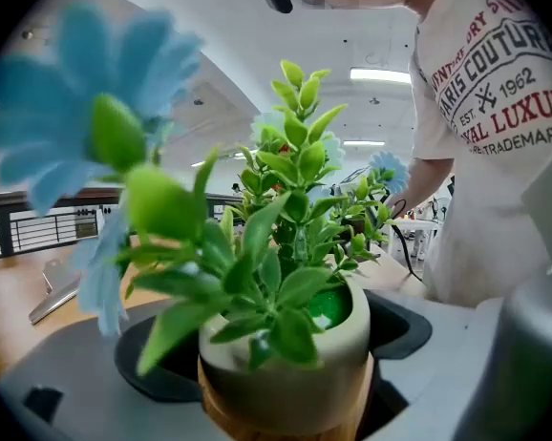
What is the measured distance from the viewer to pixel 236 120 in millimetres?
3592

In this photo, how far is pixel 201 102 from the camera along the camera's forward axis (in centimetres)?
210.6

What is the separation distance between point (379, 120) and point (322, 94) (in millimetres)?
1702

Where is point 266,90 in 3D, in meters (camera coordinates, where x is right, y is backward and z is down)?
(-0.157, -1.744, -1.952)

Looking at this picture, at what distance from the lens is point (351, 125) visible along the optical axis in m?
3.31

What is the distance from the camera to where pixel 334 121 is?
132.75 inches

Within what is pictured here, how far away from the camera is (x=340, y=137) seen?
13.038ft

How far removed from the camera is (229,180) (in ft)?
17.47

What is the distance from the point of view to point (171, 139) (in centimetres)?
403.8

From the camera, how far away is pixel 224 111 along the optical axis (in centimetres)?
316.7

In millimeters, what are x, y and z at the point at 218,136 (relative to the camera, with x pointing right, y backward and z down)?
(-1959, -4345, -2816)

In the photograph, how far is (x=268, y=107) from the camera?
1.80 meters

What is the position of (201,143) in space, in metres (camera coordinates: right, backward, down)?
(-2.713, -4.586, -2.775)
